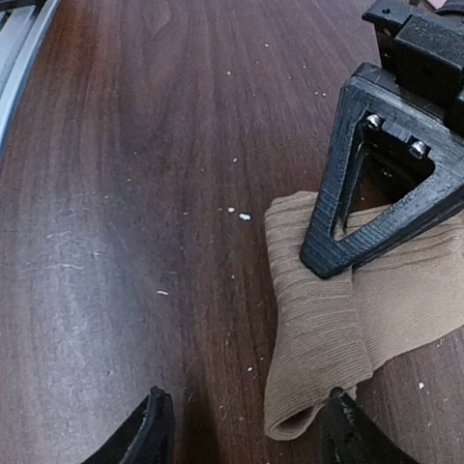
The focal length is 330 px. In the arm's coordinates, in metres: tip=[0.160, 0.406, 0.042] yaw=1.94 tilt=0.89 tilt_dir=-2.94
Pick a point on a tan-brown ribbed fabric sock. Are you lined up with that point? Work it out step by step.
Tan-brown ribbed fabric sock: at (344, 324)
Where the gripper would land if it went straight down: (232, 400)
Offset right in the picture ~ 0.039 m
Offset up in the picture ~ 0.028 m
Picture right, in the arm's axes = (cos(yaw), sin(yaw)) = (cos(1.94), sin(1.94)) = (-0.361, 0.933)
Picture up, in the arm's axes = (-sin(yaw), cos(yaw)) = (-0.933, -0.361)
Move = offset right * picture right + offset up * picture up = 0.039 * (-0.361, 0.933) + 0.028 * (-0.933, -0.361) = (-0.040, 0.026) m
Goal = tip + move = (0.160, 0.406) + (-0.040, 0.026) = (0.120, 0.432) m
Distance to move = sqrt((-0.040)**2 + 0.026**2) = 0.048 m
Lined up (within 0.02 m)? 0.048 >= 0.02, so no
